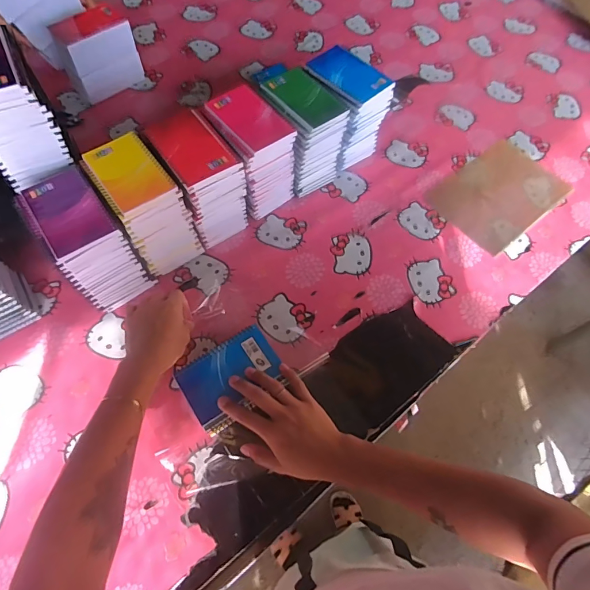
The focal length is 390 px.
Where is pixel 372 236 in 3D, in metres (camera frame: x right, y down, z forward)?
(0.139, -0.105, 0.709)

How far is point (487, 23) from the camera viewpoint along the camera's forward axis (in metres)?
1.022

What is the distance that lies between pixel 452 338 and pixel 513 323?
3.906 ft

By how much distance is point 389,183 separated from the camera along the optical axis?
764 mm

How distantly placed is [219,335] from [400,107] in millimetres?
644

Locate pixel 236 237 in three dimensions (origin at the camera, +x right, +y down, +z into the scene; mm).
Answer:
(-104, -102, 701)

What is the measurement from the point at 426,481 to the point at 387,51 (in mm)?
965

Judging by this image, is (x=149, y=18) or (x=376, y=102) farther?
(x=149, y=18)

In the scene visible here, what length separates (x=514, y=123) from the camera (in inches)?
34.06

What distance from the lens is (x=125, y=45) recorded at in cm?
81.5

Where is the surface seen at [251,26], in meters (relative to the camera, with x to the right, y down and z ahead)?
(-0.109, -0.674, 0.987)

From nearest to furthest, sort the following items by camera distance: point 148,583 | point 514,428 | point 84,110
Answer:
point 148,583 → point 84,110 → point 514,428

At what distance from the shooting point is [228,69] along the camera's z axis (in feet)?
2.992

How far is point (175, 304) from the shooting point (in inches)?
20.67

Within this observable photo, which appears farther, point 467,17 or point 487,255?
point 467,17

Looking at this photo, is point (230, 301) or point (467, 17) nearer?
point (230, 301)

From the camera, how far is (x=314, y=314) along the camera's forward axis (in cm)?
63.4

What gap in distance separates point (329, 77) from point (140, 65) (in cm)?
46.2

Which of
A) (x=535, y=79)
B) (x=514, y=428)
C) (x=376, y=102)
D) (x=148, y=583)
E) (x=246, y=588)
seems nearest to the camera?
(x=148, y=583)

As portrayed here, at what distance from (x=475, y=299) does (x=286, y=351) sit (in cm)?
32.9

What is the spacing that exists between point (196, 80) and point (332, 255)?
54.5cm

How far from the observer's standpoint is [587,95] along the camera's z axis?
915 mm

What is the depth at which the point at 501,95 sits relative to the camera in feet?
2.945
